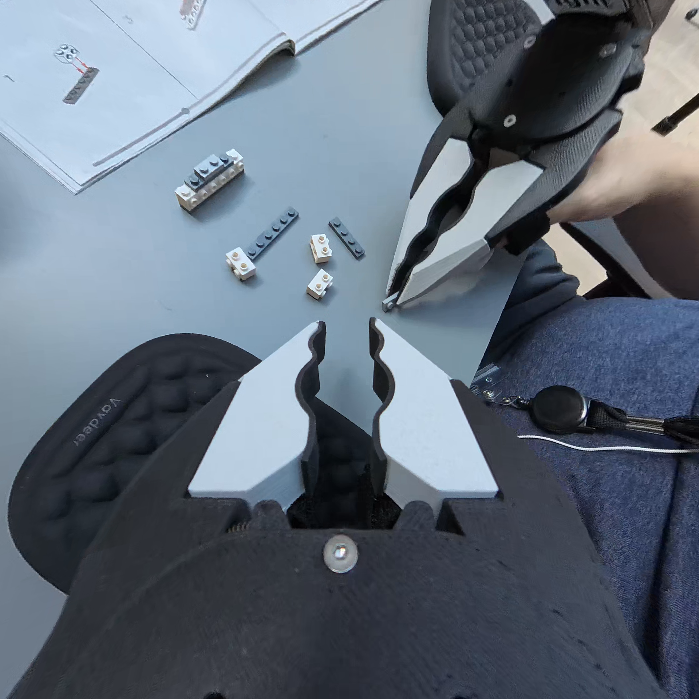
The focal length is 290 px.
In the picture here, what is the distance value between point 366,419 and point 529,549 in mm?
137

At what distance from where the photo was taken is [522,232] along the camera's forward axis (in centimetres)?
18.6

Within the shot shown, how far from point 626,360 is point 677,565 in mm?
115

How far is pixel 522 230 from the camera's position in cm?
18.4

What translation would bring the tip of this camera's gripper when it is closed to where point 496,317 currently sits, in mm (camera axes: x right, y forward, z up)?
(118, 83, 12)

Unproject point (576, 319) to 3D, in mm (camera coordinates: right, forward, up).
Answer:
(189, 244, 25)

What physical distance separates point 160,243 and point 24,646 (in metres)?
0.199

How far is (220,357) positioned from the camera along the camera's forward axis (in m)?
0.155

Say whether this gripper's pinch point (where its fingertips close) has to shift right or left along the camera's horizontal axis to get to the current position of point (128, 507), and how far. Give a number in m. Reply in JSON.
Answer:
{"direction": "left", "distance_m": 0.045}

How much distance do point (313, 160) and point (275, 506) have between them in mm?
232

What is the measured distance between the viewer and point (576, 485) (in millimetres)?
179

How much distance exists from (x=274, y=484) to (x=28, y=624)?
165 mm

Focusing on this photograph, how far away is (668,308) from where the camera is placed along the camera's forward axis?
224 millimetres

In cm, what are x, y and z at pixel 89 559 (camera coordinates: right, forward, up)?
(-4.8, 5.4, -3.8)

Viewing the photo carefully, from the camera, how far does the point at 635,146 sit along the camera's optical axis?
0.596 feet

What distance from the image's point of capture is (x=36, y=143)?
0.543 ft

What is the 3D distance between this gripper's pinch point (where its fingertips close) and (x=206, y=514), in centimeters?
10.8

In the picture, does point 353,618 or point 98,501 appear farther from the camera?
point 98,501

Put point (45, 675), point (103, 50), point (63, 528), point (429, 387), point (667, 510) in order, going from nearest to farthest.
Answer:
point (45, 675), point (429, 387), point (63, 528), point (667, 510), point (103, 50)

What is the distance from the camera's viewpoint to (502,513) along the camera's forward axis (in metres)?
0.059

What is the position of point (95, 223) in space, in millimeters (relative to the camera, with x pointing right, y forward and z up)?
(-144, 167, 72)

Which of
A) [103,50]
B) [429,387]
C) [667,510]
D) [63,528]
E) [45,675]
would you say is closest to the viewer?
[45,675]

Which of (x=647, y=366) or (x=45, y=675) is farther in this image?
(x=647, y=366)

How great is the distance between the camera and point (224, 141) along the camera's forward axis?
0.199 meters

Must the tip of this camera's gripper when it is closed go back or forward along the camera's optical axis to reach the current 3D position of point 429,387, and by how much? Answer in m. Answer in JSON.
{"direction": "back", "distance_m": 0.061}

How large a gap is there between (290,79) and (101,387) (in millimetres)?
250

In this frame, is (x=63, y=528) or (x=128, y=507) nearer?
(x=128, y=507)
